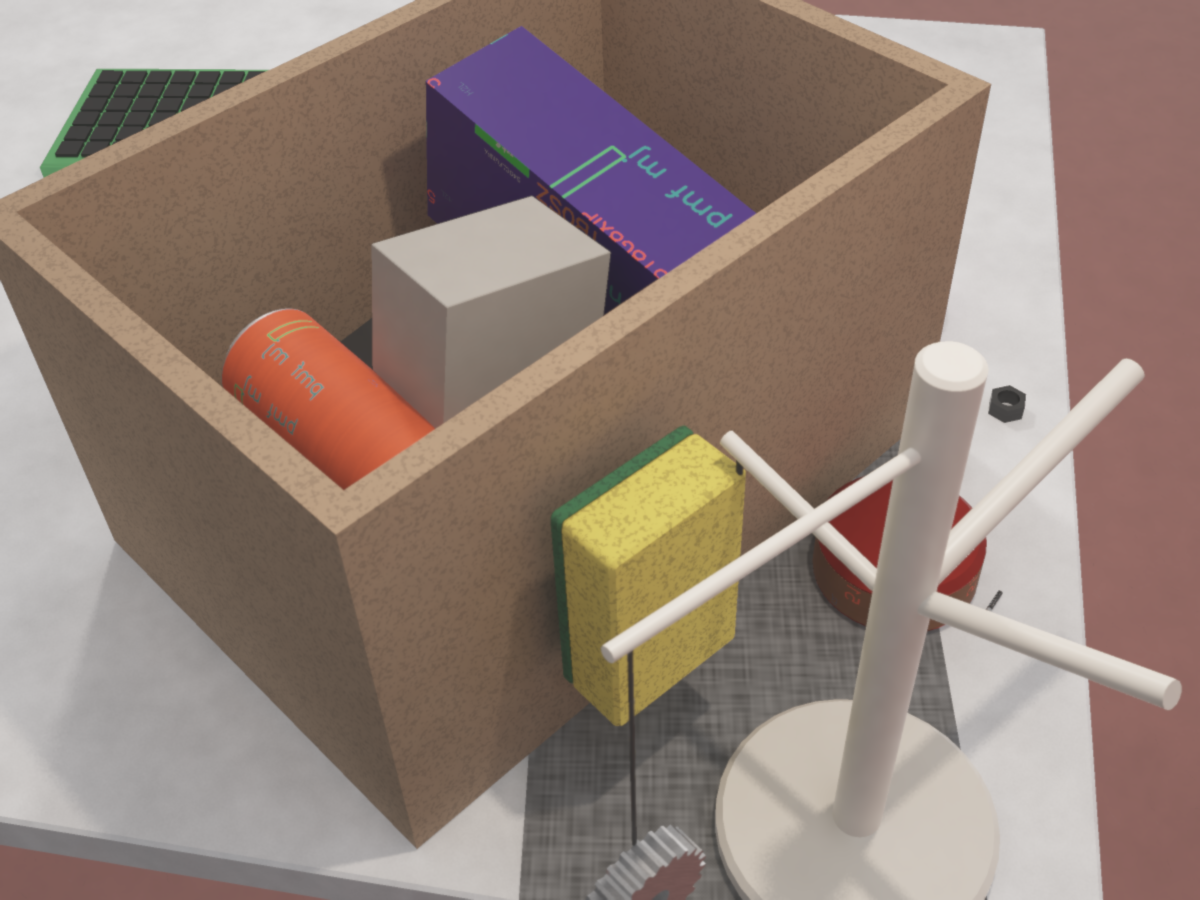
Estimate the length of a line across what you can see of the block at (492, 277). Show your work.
True span ≈ 10.4 cm
Endpoints: (373, 357), (570, 225)
Span in pixels = √((570 - 373)² + (357 - 225)²) = 237 px
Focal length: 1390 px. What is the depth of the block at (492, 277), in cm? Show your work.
Depth = focal length × true span / span in pixels = 1390 × 10.4 / 237 = 61.0 cm
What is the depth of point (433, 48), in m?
0.721
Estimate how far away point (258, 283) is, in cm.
71.8
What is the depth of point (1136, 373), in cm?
52.7
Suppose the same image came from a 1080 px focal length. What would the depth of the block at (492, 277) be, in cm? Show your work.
Depth = focal length × true span / span in pixels = 1080 × 10.4 / 237 = 47.4 cm
